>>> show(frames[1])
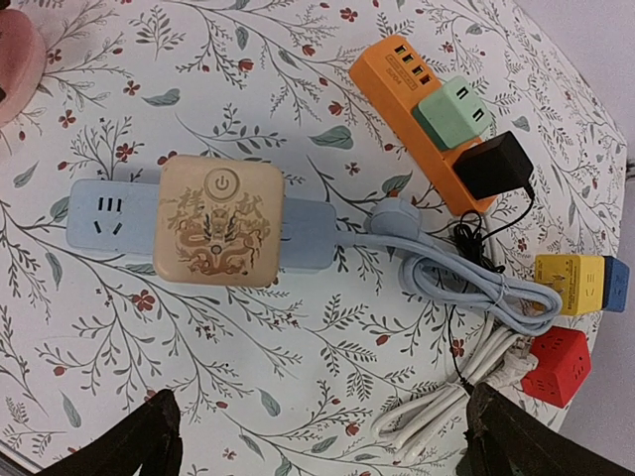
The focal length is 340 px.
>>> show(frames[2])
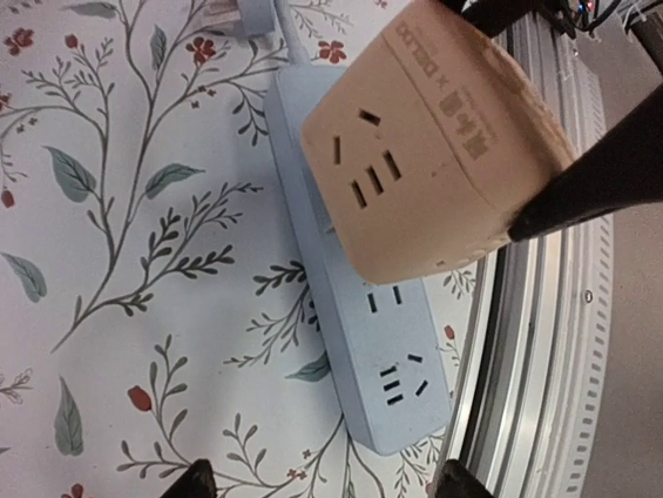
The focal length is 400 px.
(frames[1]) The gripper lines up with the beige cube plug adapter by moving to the left.
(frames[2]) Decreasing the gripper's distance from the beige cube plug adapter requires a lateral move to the right.
